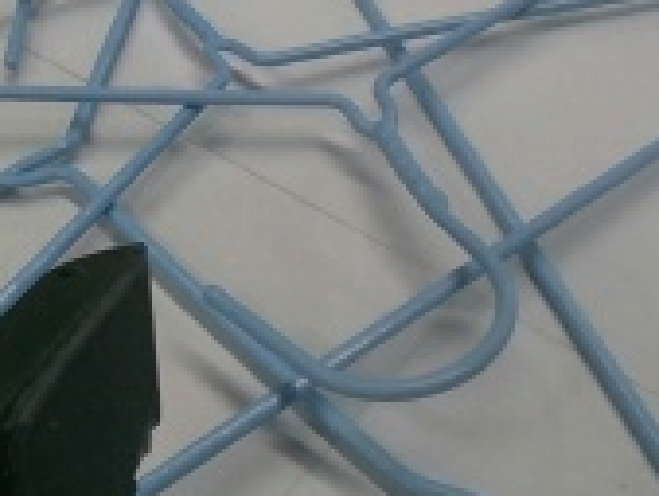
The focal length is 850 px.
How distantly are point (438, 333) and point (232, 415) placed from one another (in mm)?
49

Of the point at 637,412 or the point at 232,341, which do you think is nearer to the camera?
the point at 637,412

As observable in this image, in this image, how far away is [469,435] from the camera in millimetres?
174

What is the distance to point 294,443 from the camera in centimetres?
17.8

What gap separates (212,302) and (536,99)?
10.9cm

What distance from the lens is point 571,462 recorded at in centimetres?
16.8

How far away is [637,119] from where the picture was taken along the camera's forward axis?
23.1 cm

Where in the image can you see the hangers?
[387, 119]

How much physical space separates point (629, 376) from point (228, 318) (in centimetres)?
9.1

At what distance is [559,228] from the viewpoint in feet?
0.68

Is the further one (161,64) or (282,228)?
(161,64)

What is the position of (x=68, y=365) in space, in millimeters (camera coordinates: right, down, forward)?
(-23, 10, 75)

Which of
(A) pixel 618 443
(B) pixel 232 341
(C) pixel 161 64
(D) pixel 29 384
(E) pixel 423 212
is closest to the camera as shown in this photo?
(D) pixel 29 384

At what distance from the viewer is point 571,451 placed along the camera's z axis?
0.17 metres

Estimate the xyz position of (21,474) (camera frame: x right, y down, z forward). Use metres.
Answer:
(-0.024, 0.018, 0.067)

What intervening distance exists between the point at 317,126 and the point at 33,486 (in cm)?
18.3

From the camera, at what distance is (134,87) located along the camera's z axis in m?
0.25

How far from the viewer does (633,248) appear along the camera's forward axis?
0.20m
